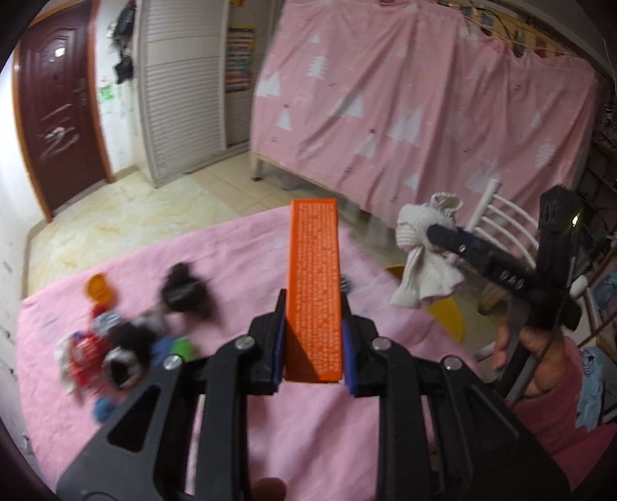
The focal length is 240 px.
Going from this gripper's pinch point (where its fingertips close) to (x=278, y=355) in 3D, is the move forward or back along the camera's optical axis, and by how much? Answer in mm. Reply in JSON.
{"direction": "back", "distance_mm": 52}

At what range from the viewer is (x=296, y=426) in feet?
0.525

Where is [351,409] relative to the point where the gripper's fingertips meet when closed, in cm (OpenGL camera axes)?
(3.7, -11.9, -4.8)

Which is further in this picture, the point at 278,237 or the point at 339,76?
the point at 339,76

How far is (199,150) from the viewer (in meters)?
1.849

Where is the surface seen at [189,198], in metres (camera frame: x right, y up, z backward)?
(-0.934, 0.344, -1.614)

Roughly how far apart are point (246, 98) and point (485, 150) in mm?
2073

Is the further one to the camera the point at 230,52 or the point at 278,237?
the point at 230,52

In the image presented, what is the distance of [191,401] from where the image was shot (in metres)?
0.060

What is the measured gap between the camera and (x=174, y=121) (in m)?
1.480

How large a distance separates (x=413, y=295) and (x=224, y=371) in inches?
7.29

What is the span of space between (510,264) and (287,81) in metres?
1.577

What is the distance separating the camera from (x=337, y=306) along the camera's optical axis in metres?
0.101

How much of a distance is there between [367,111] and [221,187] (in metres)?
1.231

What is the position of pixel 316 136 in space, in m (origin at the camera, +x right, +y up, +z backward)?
(0.028, 0.651, -1.340)

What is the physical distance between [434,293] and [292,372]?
156 mm

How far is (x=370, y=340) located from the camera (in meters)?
0.082

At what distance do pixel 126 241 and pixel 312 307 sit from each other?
1.660 meters

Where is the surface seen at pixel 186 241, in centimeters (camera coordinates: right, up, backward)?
(-17.3, 0.3, -29.6)

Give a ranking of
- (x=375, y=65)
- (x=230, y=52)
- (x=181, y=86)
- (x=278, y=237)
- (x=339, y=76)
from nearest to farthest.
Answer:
(x=278, y=237), (x=375, y=65), (x=339, y=76), (x=181, y=86), (x=230, y=52)

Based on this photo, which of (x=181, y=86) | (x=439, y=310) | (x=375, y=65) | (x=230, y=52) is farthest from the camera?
(x=230, y=52)

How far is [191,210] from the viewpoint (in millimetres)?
1516

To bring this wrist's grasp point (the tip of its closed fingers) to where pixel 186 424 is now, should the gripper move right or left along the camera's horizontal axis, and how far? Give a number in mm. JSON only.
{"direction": "left", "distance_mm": 40}

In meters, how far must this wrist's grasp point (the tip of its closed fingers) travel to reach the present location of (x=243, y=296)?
0.150

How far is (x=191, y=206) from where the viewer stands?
1.543 metres

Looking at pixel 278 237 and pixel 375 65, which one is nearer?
pixel 278 237

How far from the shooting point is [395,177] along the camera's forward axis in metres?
1.172
